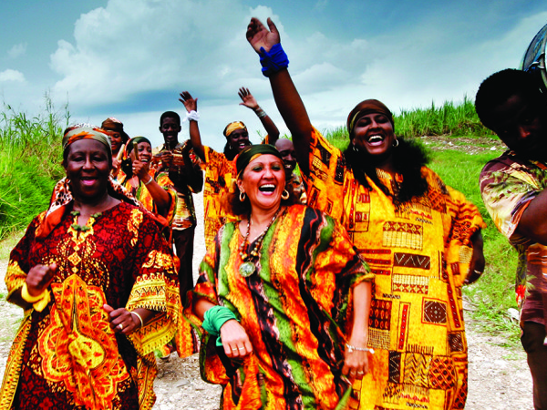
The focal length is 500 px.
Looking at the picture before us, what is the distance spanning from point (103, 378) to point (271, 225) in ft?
3.47

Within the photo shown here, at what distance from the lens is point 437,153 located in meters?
12.2

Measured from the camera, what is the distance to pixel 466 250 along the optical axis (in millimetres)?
2643

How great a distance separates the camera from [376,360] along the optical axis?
239cm

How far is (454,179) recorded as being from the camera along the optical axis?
871 centimetres

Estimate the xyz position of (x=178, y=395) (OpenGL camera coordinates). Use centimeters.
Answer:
(-78, -157, -403)

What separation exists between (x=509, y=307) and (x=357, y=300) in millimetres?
4016

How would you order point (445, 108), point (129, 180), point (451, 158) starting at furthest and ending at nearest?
point (445, 108)
point (451, 158)
point (129, 180)

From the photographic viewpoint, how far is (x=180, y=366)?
4.61 m

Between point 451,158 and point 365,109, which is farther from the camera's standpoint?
point 451,158

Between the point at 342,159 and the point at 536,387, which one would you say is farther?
the point at 342,159

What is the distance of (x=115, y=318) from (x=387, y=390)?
4.30 feet

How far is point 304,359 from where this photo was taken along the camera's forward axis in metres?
2.12

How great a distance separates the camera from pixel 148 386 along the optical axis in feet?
8.23

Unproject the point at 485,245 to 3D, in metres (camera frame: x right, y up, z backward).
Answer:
(2.89, -0.56, -6.94)

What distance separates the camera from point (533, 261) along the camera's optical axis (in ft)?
6.65

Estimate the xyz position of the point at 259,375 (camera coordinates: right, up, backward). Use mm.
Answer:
(-63, -754, -2184)

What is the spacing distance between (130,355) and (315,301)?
96 cm

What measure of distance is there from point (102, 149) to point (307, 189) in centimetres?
105

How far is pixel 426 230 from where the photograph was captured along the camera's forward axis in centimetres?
248

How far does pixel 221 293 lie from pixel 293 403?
0.57 meters

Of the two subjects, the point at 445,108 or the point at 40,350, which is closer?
the point at 40,350

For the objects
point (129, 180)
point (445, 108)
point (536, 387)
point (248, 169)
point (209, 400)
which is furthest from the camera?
point (445, 108)
